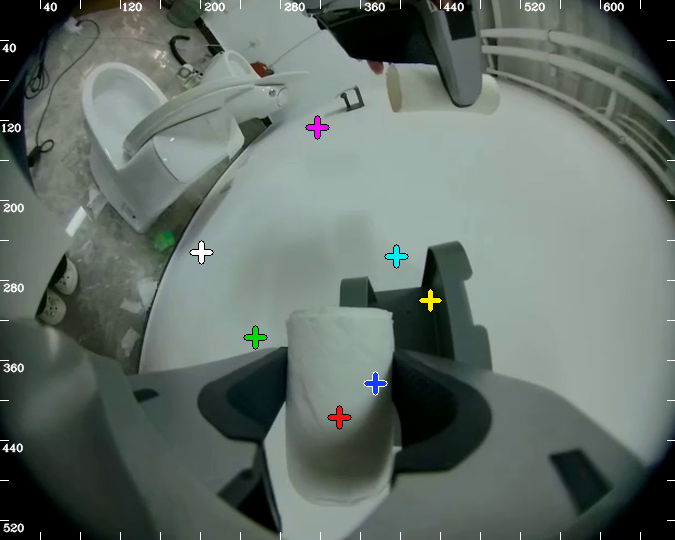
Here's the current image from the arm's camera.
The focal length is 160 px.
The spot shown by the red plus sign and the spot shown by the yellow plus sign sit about 14.5 cm from each other.
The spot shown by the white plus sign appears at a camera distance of 45.2 cm.
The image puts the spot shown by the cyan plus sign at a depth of 20.4 cm.
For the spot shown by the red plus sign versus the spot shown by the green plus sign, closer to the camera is the spot shown by the red plus sign.
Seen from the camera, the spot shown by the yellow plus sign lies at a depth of 15.9 cm.
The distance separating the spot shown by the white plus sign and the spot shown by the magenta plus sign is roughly 72.3 cm.
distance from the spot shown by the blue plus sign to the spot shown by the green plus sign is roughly 22.8 cm
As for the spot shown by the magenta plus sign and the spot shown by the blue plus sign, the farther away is the spot shown by the magenta plus sign.
